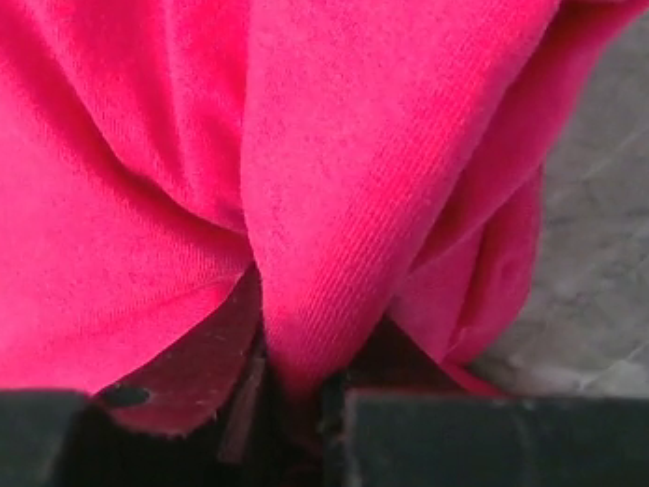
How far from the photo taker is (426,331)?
0.133 metres

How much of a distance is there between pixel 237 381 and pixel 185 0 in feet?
0.210

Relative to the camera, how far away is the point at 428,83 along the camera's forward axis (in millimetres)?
85

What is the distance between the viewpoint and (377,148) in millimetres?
88

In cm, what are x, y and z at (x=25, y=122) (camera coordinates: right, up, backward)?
(-6.0, 2.4, -14.5)

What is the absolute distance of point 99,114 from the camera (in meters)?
0.137

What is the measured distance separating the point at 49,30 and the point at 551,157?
0.095m

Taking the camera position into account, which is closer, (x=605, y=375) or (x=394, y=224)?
(x=394, y=224)

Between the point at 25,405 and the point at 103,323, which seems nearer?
the point at 25,405

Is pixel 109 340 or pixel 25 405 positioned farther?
pixel 109 340

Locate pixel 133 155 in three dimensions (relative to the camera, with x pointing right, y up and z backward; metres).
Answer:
(-0.037, 0.017, -0.140)

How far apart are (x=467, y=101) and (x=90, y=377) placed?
0.413 ft

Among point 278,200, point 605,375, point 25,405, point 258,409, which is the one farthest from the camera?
point 605,375

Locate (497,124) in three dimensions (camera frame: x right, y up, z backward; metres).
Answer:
(0.025, 0.017, -0.103)

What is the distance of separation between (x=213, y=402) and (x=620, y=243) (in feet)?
0.306

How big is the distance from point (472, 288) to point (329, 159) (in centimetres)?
5.6

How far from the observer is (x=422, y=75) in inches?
3.35

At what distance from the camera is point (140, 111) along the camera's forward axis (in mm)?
135

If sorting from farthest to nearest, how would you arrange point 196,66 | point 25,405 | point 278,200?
point 196,66 > point 278,200 > point 25,405

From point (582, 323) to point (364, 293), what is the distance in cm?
7.4

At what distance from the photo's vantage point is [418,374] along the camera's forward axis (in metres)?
0.084

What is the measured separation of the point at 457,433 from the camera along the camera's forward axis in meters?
0.033

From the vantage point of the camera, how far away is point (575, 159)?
0.437ft
